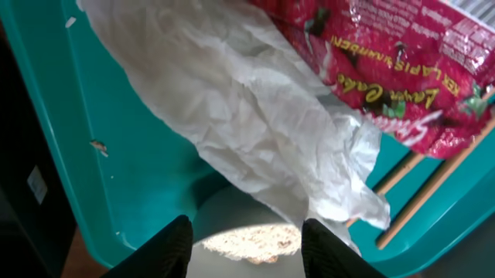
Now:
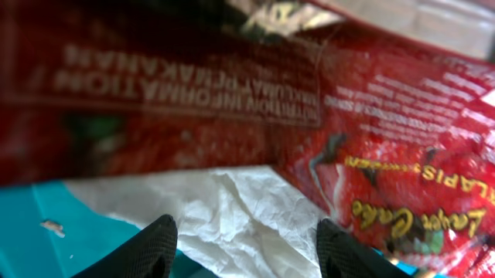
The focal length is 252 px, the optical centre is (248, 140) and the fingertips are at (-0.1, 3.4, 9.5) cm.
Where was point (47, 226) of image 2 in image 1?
[94, 145]
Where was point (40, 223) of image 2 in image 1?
[89, 142]
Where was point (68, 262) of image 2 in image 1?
[109, 183]
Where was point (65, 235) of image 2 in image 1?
[108, 156]
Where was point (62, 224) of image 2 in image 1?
[105, 144]
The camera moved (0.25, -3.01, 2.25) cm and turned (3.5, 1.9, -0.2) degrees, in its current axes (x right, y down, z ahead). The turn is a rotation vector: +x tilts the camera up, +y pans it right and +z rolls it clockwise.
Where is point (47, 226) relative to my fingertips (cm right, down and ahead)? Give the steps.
Match in image 1: (94, 145)
Lens distortion: small
Without the rotation = (94, 145) rotated by (-3.5, -1.9, 0.2) degrees = (82, 160)
Disparity in y = 160 − 226 = -66 px
Pixels from centre = 160 − 140 = 20 px
Depth = (focal length × move down − pixels from centre × move ahead) ÷ disparity = (252 × (-3.01) − 20 × 2.25) ÷ (-66) = (-758.52 − 45) ÷ (-66) = -803.52 ÷ (-66) = 12.2 cm
Right of the camera ≈ -9.9 cm
Down from the camera ≈ 4.3 cm
Offset = (right, down, depth) − fingertips = (-9.9, 4.3, 12.2) − (-0.1, 3.4, 9.5) = (-9.8, 0.9, 2.7) cm
Would the fingertips close on that exact spot? no
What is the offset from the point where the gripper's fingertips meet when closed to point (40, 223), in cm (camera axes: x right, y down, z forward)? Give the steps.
Match in image 1: (89, 142)
Lens distortion: small
Without the rotation = (89, 142) rotated by (-3.5, -1.9, 0.2) degrees = (77, 157)
Disparity in y = 157 − 223 = -66 px
Pixels from centre = 157 − 140 = 17 px
Depth = (focal length × move down − pixels from centre × move ahead) ÷ disparity = (252 × (-3.01) − 17 × 2.25) ÷ (-66) = (-758.52 − 38.25) ÷ (-66) = -796.77 ÷ (-66) = 12.1 cm
Right of the camera ≈ -10.1 cm
Down from the camera ≈ 4.1 cm
Offset = (right, down, depth) − fingertips = (-10.1, 4.1, 12.1) − (-0.1, 3.4, 9.5) = (-10.0, 0.7, 2.6) cm
Would the fingertips close on that exact spot? no
